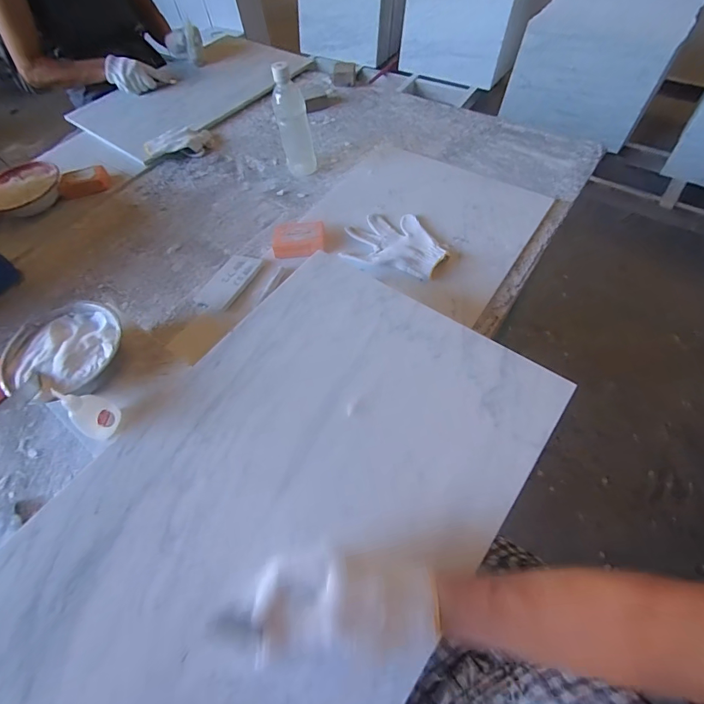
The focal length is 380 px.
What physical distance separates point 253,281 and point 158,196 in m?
0.380

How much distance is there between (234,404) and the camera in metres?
0.460

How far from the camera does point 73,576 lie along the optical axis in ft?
1.256

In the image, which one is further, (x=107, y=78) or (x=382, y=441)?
(x=107, y=78)

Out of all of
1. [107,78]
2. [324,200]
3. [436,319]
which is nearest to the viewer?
[436,319]

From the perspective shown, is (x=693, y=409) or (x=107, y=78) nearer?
(x=107, y=78)

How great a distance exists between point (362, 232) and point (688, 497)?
1.341 m

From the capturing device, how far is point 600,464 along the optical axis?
1.250 m

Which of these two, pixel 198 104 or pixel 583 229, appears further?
pixel 583 229

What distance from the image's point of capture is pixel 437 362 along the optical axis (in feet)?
1.522

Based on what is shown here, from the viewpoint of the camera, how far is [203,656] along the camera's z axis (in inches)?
13.33

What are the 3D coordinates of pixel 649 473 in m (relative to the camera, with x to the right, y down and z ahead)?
(0.990, 0.406, 1.257)

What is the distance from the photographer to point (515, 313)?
5.273ft

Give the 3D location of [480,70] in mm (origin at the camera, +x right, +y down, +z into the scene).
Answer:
(715, -1564, 2102)

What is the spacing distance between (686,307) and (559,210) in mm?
1319

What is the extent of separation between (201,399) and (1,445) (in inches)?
14.49

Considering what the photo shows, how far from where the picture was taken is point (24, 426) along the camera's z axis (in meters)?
0.577

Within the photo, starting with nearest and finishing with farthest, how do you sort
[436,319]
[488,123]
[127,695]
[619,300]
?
[127,695] → [436,319] → [488,123] → [619,300]

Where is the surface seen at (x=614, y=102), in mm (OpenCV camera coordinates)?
(1148, -1093, 1654)

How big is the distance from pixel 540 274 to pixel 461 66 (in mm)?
1356

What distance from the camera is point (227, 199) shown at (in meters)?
0.821

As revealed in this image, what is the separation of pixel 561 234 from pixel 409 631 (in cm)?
186.8

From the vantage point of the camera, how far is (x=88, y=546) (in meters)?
0.397
